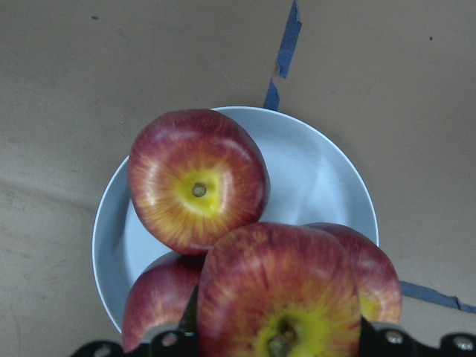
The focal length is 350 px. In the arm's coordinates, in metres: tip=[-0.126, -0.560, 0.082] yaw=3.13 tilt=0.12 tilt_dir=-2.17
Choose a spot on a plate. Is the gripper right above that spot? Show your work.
Plate: pixel (317, 186)
Going straight down, the gripper lands at: (265, 303)
Offset right in the image ≈ 0.047 m
Offset up in the image ≈ 0.052 m
Image right, in the arm's axes = (cos(yaw), sin(yaw)) = (cos(3.13), sin(3.13)) = (-1.000, 0.012)
Image up, in the arm's axes = (-sin(yaw), cos(yaw)) = (-0.012, -1.000)
Move = offset right * image right + offset up * image up = 0.047 * (-1.000, 0.012) + 0.052 * (-0.012, -1.000) = (-0.048, -0.051) m
Goal = tip + move = (-0.126, -0.560) + (-0.048, -0.051) = (-0.174, -0.611) m
Length of the move = sqrt((-0.048)^2 + (-0.051)^2) = 0.070 m
Lined up (within 0.02 m)? 0.070 >= 0.02, so no
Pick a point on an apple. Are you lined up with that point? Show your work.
Apple: pixel (198, 178)
Going straight down, the gripper lands at: (265, 303)
Offset right in the image ≈ -0.030 m
Offset up in the image ≈ 0.059 m
Image right, in the arm's axes = (cos(yaw), sin(yaw)) = (cos(3.13), sin(3.13)) = (-1.000, 0.012)
Image up, in the arm's axes = (-sin(yaw), cos(yaw)) = (-0.012, -1.000)
Move = offset right * image right + offset up * image up = -0.030 * (-1.000, 0.012) + 0.059 * (-0.012, -1.000) = (0.029, -0.059) m
Goal = tip + move = (-0.126, -0.560) + (0.029, -0.059) = (-0.097, -0.619) m
Length of the move = sqrt(0.029^2 + (-0.059)^2) = 0.066 m
Lined up (within 0.02 m)? 0.066 >= 0.02, so no
